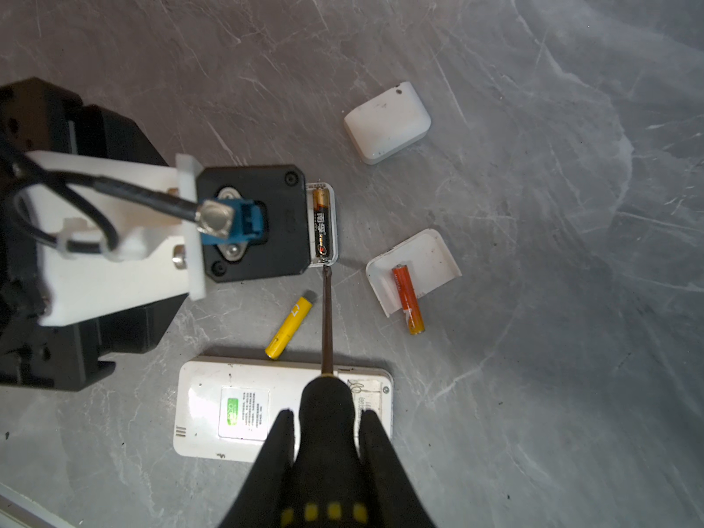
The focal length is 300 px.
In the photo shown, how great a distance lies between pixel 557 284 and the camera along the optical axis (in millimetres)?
213

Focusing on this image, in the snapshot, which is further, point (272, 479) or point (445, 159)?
point (445, 159)

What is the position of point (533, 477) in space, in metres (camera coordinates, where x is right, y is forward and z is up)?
(0.113, 0.201, -0.126)

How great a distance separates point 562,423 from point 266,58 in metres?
0.317

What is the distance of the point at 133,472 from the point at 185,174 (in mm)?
220

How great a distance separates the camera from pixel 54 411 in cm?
19.5

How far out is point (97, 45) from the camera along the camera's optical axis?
21.9 cm

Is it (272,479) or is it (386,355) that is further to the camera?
(386,355)

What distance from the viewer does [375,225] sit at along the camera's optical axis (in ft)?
0.697

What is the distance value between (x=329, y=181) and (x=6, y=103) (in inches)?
6.31

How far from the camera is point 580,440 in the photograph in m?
0.204

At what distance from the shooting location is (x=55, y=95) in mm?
92

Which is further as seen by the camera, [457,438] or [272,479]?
[457,438]

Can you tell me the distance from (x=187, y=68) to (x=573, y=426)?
36.3 cm

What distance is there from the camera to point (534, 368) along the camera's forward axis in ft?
0.680

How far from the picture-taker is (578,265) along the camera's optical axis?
21.4cm

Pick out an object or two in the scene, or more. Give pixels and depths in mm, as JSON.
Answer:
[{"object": "orange-red battery", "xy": [406, 299], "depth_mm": 199}, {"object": "loose white cover", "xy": [430, 255], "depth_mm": 209}, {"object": "screwdriver", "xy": [325, 397], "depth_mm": 88}]

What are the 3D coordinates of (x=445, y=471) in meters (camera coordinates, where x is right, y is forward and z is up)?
(0.059, 0.200, -0.124)
